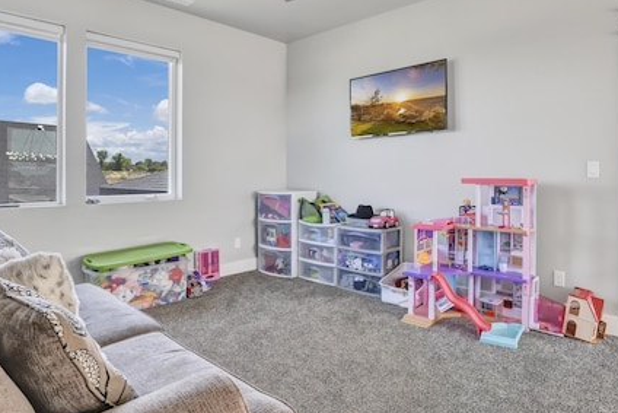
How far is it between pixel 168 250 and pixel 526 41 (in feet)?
11.3

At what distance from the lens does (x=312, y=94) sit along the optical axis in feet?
14.9

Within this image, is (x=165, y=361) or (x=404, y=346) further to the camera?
(x=404, y=346)

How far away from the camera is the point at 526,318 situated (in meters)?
2.82

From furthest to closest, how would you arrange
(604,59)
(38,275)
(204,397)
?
1. (604,59)
2. (38,275)
3. (204,397)

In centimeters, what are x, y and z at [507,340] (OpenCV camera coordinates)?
(127, 85, 256)

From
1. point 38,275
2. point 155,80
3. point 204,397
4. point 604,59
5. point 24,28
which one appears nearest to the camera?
point 204,397

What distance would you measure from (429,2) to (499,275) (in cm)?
242

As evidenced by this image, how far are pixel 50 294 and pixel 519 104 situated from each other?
3162mm

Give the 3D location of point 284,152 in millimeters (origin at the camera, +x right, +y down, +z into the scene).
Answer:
(-279, -665, 4898)

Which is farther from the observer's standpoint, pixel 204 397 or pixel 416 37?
pixel 416 37

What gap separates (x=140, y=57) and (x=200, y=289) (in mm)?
2246

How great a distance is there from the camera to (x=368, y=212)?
3856 mm

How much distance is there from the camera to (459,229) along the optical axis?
312 centimetres

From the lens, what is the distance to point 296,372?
7.65 ft

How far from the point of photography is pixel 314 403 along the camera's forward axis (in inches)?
79.9

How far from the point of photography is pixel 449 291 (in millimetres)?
2912

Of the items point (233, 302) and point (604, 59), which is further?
point (233, 302)

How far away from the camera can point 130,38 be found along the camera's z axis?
143 inches

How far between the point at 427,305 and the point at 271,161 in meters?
2.50

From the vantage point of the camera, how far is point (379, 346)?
2.63 m

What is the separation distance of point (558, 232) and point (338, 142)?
7.44 ft

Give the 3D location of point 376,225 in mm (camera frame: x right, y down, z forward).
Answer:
(628, 165, 3682)
